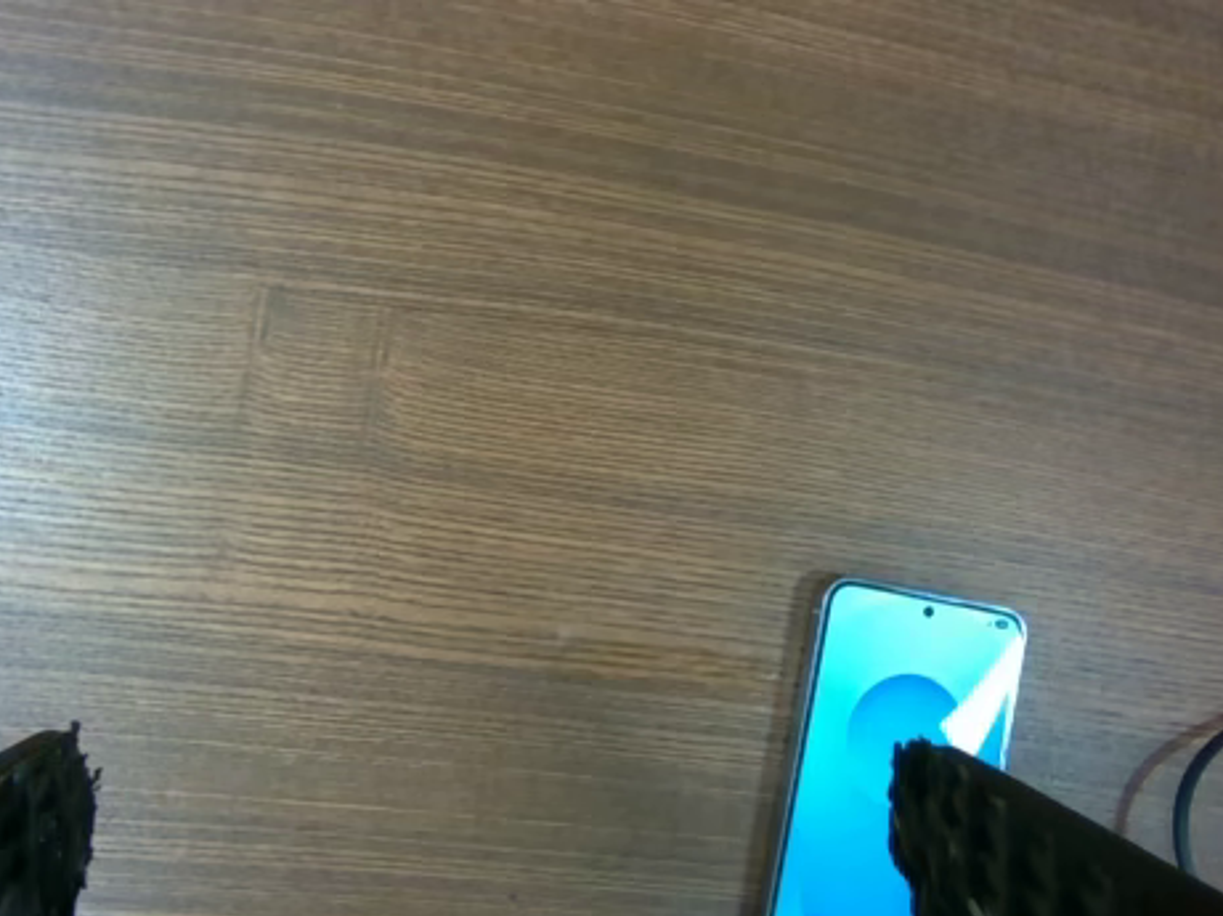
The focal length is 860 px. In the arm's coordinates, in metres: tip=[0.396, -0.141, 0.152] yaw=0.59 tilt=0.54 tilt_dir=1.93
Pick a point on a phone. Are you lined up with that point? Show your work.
Phone: at (916, 665)
Where the gripper would land: (429, 628)
Error right in the image ≈ 0.155 m
Error up in the image ≈ -0.013 m
Image right, in the arm's axes = (cos(yaw), sin(yaw)) = (cos(0.59), sin(0.59)) = (0.831, 0.556)
Image up, in the arm's axes = (-sin(yaw), cos(yaw)) = (-0.556, 0.831)
Move = error right · image right + error up · image up = 0.155 · (0.831, 0.556) + (-0.013) · (-0.556, 0.831) = (0.136, 0.075) m
Goal = tip + move = (0.396, -0.141) + (0.136, 0.075) = (0.532, -0.066) m
Distance to move = √(0.136² + 0.075²) = 0.155 m
Lined up (within 0.02 m)? 0.155 ≥ 0.02, so no
